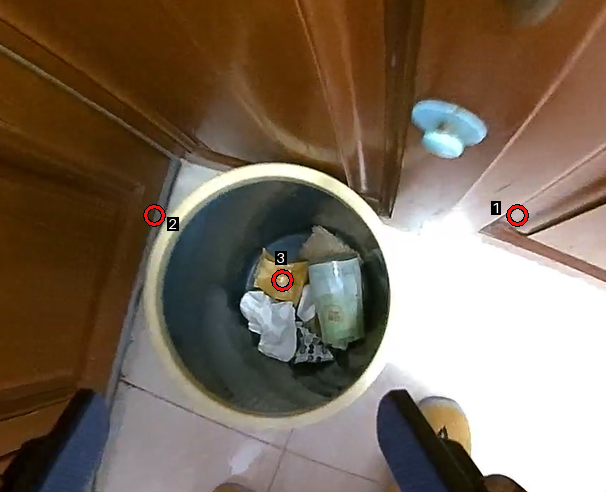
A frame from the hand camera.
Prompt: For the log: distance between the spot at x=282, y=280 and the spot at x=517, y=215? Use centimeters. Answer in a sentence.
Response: The direct distance between the spot at x=282, y=280 and the spot at x=517, y=215 works out to 32.6 centimetres.

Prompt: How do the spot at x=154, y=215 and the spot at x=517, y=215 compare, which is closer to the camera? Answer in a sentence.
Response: Comparing how far the spot at x=154, y=215 and the spot at x=517, y=215 are from the camera, the nearer is the spot at x=517, y=215.

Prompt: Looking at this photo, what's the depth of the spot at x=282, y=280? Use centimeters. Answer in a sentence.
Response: Along the camera's viewing axis, the spot at x=282, y=280 is 60.3 centimetres out.

